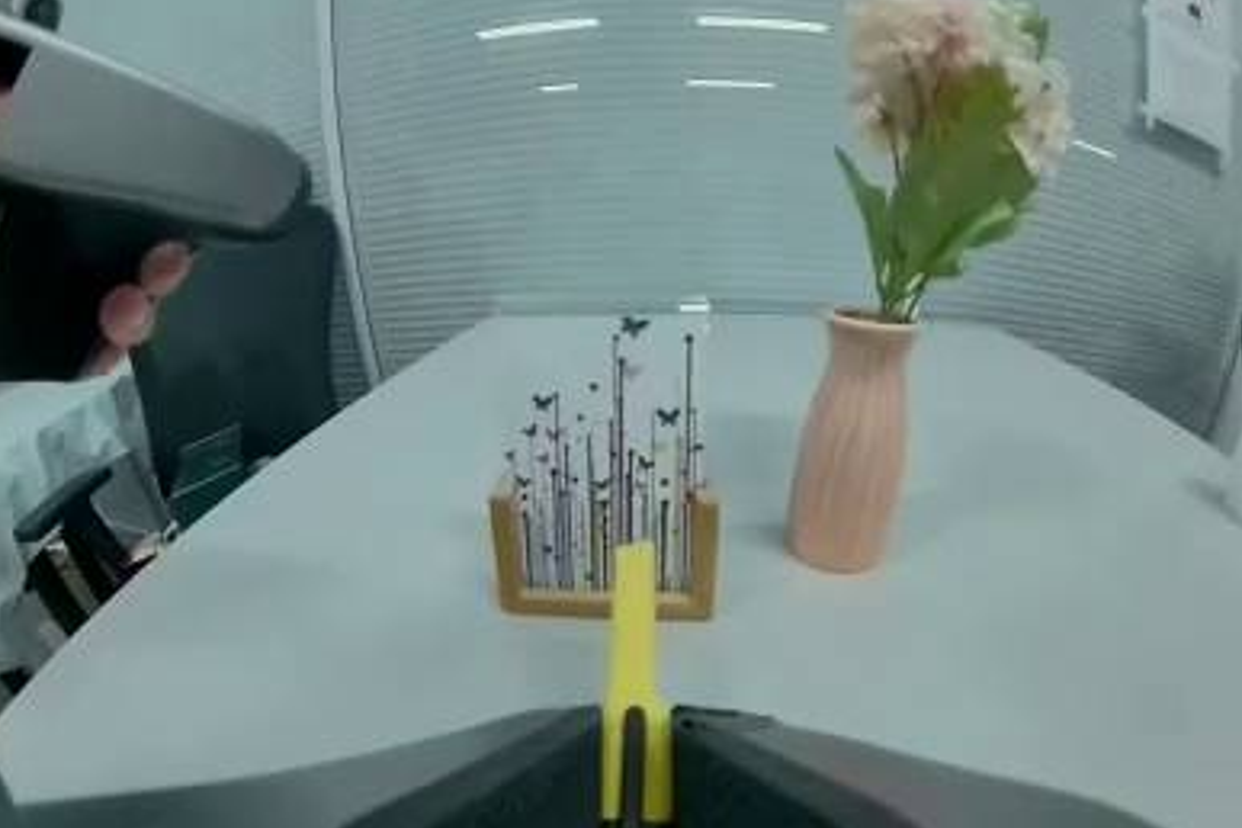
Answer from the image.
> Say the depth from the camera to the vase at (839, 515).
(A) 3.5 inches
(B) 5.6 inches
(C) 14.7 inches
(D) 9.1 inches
D
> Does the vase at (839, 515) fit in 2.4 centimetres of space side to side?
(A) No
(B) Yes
A
